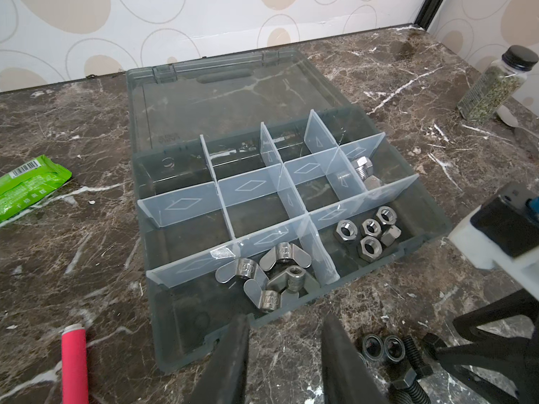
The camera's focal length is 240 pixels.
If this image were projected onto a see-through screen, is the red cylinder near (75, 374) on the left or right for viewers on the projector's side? left
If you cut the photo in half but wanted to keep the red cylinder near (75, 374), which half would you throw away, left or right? right
